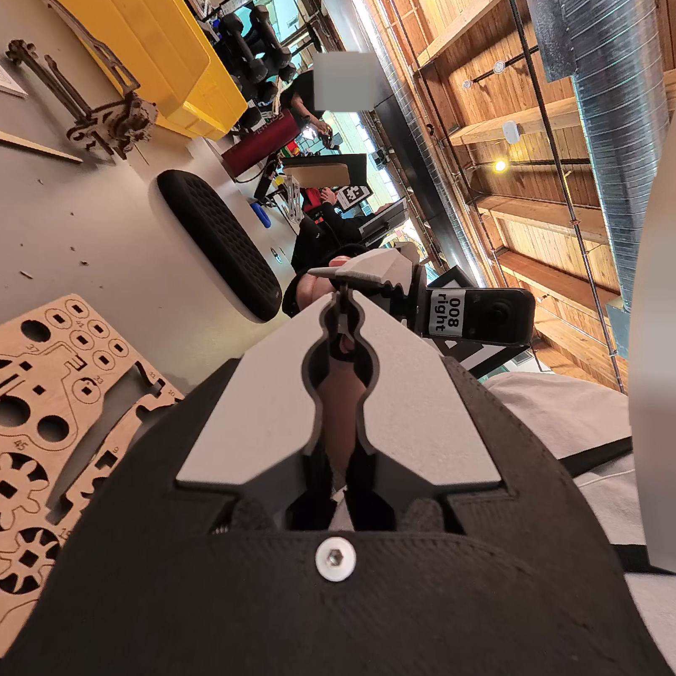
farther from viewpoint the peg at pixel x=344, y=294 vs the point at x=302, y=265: point at x=302, y=265
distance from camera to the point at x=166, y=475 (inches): 2.7
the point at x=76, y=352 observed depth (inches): 5.8
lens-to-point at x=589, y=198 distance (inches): 147.3
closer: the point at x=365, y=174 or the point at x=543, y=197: point at x=365, y=174
